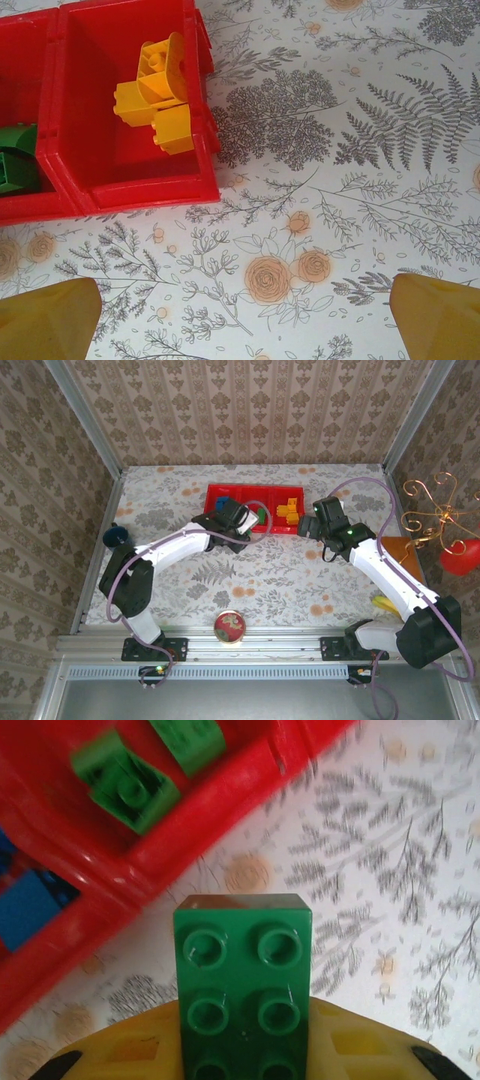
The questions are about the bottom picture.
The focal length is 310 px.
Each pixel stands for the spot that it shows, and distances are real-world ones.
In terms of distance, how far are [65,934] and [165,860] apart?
6.5 cm

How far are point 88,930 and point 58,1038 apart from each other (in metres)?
0.090

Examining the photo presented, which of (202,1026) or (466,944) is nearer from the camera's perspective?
(202,1026)

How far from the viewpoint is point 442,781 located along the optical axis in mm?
183

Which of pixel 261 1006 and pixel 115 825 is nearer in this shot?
pixel 261 1006

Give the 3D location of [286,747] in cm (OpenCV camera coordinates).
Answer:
(2.3, -7.6, 15.2)

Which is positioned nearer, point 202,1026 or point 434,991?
point 202,1026

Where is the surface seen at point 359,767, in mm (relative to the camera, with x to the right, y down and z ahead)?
(74, -82, 188)

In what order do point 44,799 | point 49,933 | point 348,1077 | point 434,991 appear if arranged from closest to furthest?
point 348,1077 → point 44,799 → point 49,933 → point 434,991

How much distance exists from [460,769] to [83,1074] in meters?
0.233

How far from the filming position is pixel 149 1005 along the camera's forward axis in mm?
192

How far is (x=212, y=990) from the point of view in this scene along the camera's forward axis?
0.071 meters

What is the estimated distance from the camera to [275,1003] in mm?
72

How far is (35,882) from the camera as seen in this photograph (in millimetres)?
168

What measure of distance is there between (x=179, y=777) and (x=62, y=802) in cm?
7.4

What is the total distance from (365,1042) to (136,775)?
15.7 centimetres

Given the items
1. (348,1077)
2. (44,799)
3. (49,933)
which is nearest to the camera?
(348,1077)

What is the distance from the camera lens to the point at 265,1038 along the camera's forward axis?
0.073m

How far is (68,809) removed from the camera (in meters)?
0.145

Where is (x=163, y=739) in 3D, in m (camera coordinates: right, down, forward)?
(-0.045, -0.094, 0.178)

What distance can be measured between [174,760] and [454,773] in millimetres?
172

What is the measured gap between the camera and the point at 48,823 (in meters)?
0.124

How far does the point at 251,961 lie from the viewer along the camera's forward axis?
7.0 centimetres
